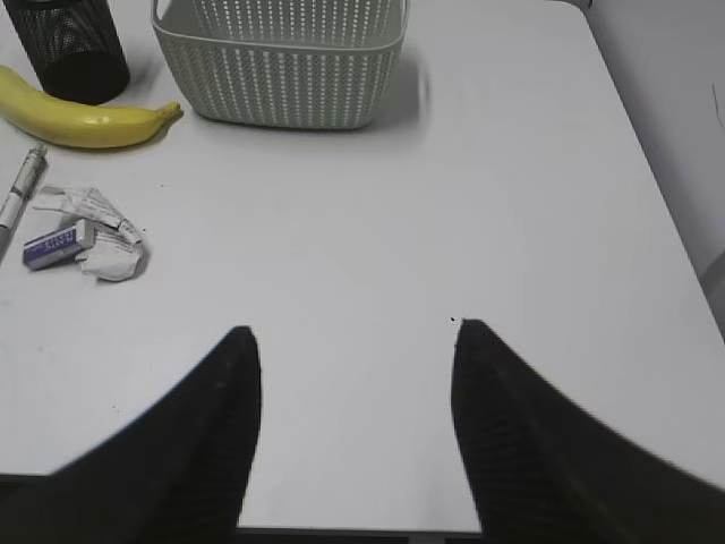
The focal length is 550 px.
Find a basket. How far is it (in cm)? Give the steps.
Location: (282, 68)
Opposite edges: (168, 65), (394, 65)
Size in the image = 394 - 168 = 226 px
Real size ≈ 18.2 cm
Distance from the camera = focal length · real size / size in the image = 550 · 18.2 / 226 = 44.3 cm
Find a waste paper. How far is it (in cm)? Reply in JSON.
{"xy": [112, 261], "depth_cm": 39.6}
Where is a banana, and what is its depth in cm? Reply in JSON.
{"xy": [80, 119], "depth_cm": 44.8}
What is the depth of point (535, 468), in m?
0.075
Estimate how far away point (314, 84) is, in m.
0.444
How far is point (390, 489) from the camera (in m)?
0.312
